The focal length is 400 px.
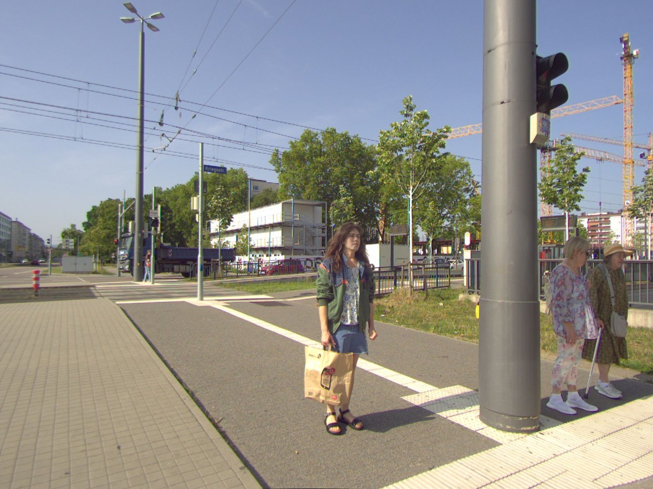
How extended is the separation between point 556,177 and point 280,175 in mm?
49621

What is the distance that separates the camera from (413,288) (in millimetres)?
13866

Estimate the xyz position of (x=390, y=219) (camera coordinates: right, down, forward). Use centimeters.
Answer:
(1007, -391, 6445)

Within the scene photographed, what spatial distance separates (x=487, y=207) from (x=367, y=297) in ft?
4.18

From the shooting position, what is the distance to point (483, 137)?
3.53 metres

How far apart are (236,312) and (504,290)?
716 centimetres

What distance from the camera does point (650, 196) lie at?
23.5 meters

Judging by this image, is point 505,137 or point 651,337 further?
point 651,337

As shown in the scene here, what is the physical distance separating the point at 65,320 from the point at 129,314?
1.40m

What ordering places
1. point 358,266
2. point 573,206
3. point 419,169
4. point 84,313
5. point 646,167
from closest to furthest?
point 358,266
point 84,313
point 419,169
point 573,206
point 646,167

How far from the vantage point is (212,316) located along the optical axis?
28.2ft

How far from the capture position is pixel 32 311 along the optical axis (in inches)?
317

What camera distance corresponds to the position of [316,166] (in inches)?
2351

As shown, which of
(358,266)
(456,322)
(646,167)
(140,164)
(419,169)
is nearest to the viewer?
(358,266)

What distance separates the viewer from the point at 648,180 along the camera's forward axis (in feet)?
78.4

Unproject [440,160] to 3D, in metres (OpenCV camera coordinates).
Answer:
(3.25, -2.31, 11.60)

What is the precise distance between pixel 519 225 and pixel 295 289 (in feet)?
44.2

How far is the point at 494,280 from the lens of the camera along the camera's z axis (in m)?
3.46

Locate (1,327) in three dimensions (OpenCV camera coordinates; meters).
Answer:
(-5.36, 1.31, 6.42)

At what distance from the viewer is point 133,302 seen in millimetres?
10808

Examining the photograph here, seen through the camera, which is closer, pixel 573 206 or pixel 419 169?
pixel 419 169

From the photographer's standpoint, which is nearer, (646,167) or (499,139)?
(499,139)

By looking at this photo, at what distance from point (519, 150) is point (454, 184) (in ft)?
212
